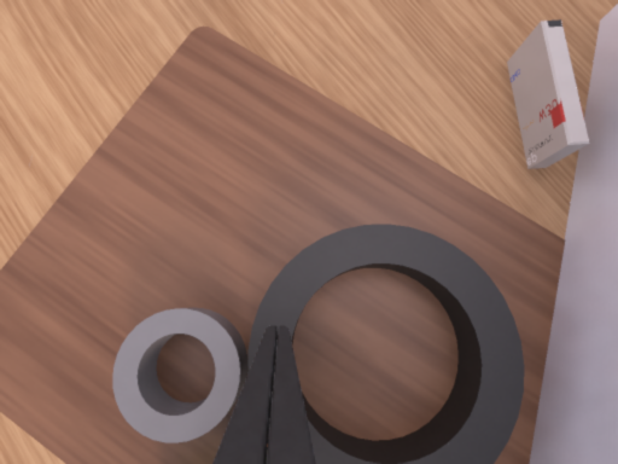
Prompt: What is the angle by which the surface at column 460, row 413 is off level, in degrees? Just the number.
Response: 90

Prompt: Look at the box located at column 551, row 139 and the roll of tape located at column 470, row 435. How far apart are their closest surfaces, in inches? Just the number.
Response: 2.5

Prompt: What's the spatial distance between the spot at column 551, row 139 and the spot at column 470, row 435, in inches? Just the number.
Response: 5.1

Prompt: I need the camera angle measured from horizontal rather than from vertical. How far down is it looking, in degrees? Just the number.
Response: 80

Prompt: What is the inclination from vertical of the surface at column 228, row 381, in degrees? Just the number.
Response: 90

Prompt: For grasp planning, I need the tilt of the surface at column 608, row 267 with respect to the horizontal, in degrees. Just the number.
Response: 90

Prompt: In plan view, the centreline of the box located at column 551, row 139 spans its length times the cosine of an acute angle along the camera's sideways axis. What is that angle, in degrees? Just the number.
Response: 85

